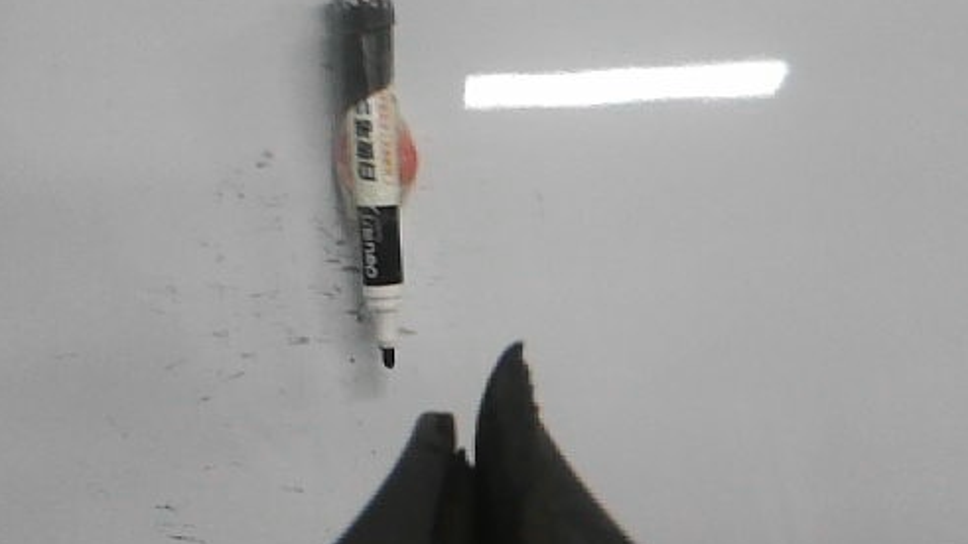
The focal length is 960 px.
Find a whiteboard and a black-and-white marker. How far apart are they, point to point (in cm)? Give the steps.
Whiteboard: at (834, 343), depth ≈ 37.7 cm
Black-and-white marker: at (375, 158), depth ≈ 32.9 cm
Difference across the image ≈ 18.6 cm
Depth difference = 37.7 - 32.9 = 4.8 cm
Straight-line distance = sqrt(difference across the image^2 + depth difference^2) = sqrt(18.6^2 + 4.8^2) = 19.2 cm
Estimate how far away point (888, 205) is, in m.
0.37
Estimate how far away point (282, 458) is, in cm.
36.5
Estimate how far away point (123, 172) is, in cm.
34.8
